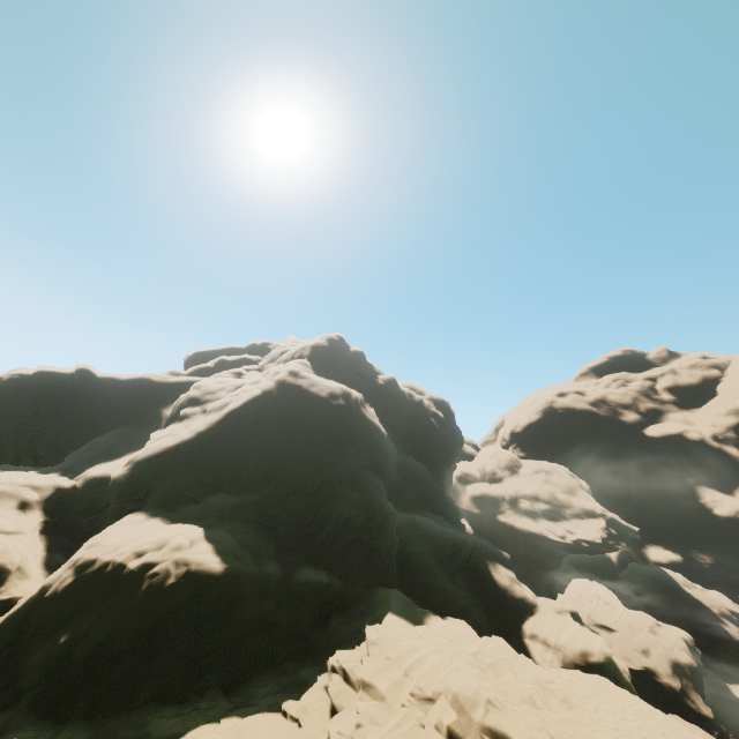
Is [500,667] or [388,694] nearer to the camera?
[388,694]

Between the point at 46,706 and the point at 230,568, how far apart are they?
28.8ft

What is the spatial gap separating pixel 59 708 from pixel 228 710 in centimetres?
726

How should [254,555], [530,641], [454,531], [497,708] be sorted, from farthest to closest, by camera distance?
[454,531] > [530,641] > [254,555] > [497,708]

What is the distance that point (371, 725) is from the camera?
1381cm

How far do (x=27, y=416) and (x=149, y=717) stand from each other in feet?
129

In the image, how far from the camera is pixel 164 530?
22688mm

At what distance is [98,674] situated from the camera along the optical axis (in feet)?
55.7

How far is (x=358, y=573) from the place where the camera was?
28219mm

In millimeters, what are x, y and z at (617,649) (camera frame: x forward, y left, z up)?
(42000, -28153, -31828)

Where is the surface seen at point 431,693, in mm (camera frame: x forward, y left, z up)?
(14836, -2480, -13005)

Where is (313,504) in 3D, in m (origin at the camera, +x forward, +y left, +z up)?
(33.03, 5.01, -12.03)

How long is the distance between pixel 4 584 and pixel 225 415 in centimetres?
1722

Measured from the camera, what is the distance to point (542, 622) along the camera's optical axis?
32.0m

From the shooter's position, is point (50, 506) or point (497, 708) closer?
point (497, 708)

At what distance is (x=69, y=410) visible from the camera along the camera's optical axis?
140 ft

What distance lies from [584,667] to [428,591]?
12.4m

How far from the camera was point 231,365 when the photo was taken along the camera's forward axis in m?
53.3

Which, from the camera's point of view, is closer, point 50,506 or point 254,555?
point 254,555

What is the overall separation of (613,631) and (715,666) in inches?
791

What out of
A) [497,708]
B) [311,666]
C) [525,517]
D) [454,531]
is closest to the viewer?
[497,708]

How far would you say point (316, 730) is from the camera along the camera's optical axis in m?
14.2

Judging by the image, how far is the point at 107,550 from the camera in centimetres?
2105
